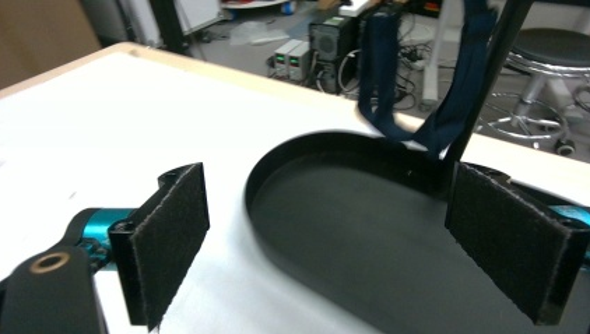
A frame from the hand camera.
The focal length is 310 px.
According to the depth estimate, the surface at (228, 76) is 507 mm from the camera.
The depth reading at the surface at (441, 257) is 234 mm.
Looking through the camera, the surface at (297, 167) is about 315 mm away.
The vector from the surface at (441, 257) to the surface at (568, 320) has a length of 80 mm.
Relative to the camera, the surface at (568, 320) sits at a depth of 198 mm.
